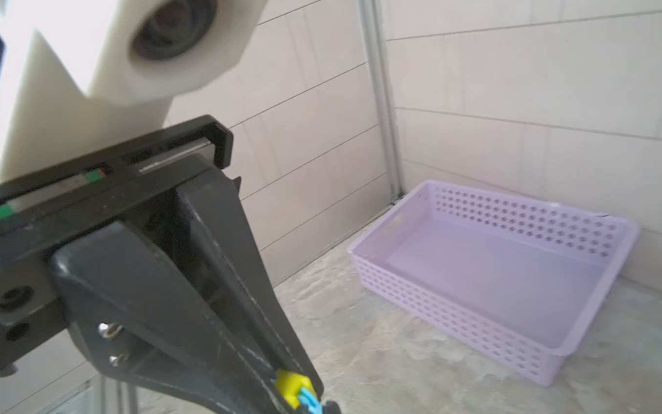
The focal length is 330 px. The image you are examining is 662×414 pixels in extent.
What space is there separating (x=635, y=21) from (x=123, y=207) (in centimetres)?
52.6

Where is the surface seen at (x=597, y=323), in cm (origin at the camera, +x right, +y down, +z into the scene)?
(36.5, 15.1, 46.5)

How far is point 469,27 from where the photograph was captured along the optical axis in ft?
1.799

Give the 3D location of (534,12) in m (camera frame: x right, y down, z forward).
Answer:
(0.267, -0.237, 0.468)

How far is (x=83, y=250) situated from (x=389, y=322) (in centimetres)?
52.3

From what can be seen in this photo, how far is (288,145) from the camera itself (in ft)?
2.357

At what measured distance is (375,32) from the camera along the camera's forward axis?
0.710 metres

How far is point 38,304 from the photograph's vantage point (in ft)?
0.295

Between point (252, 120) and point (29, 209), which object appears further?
point (252, 120)

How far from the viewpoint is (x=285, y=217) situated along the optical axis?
76.4 cm

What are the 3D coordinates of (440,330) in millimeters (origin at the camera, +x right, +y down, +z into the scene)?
(170, 182, 515)

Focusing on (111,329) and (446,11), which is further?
(446,11)

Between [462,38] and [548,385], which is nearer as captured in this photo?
[548,385]

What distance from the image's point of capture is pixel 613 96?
0.436 meters

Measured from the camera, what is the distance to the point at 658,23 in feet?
1.244

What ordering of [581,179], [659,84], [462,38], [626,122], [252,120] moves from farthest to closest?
[252,120] > [462,38] > [581,179] > [626,122] > [659,84]

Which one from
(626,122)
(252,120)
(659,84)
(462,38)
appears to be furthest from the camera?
(252,120)

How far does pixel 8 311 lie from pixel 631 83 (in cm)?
57.4

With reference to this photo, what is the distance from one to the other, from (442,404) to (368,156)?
546 mm

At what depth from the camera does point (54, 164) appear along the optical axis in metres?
0.098

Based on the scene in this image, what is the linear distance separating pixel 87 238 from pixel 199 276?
0.130ft

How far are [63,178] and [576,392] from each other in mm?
533

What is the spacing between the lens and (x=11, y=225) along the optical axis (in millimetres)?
85
